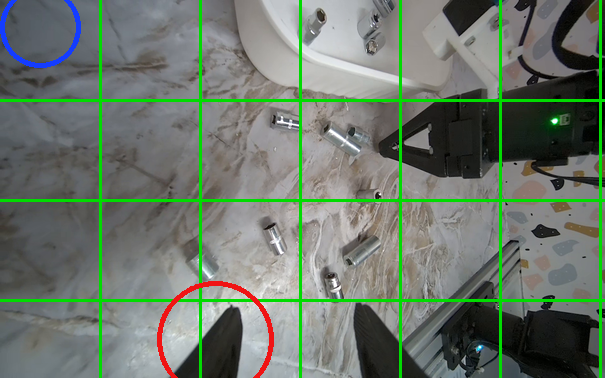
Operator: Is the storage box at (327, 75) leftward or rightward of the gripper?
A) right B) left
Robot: A
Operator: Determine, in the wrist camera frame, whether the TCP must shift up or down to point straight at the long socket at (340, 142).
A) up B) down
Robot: A
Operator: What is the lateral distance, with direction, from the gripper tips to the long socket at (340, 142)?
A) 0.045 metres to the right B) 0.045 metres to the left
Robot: A
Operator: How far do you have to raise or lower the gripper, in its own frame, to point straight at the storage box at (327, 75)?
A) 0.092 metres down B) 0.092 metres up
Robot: B
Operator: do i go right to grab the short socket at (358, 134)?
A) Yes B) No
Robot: A
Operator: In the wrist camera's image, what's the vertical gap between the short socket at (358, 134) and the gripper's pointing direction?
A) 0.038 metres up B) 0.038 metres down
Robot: A
